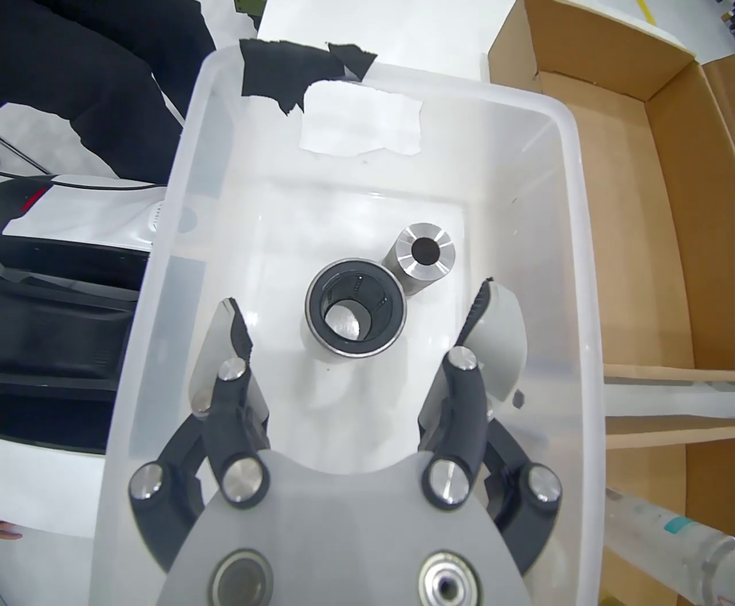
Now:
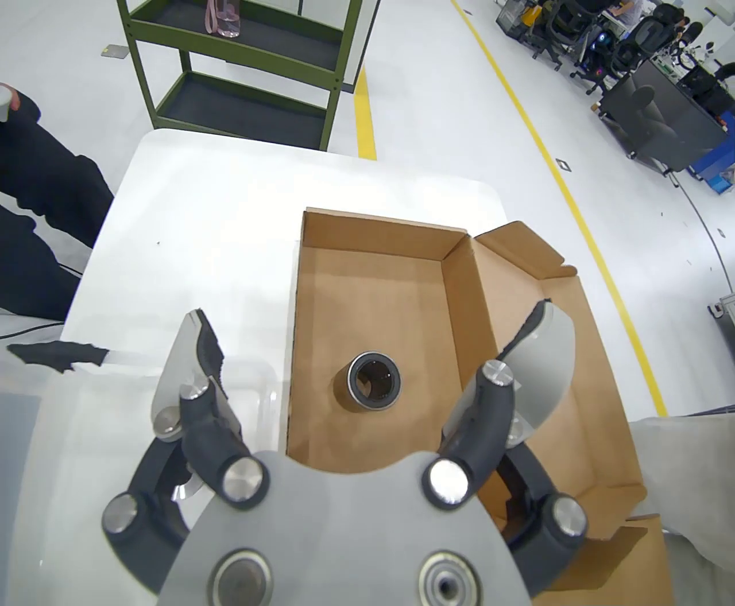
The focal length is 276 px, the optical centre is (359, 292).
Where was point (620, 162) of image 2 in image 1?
out of view
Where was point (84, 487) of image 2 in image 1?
[279, 288]
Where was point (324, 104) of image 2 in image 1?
out of view
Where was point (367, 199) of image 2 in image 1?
hidden
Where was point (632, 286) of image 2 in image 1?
out of view
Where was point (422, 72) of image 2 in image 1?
out of view
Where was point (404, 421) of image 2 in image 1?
[622, 265]
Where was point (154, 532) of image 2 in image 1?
on the gripper
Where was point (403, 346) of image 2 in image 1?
[615, 185]
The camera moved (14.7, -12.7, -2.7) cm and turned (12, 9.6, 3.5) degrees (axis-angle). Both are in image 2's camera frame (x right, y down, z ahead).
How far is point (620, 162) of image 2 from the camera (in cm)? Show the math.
Match in image 1: out of view, so can't triangulate
Depth ≈ 223.0 cm
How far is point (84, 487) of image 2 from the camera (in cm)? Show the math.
Match in image 1: (279, 288)
Lens distortion: too large to triangulate
Depth ≈ 21.7 cm
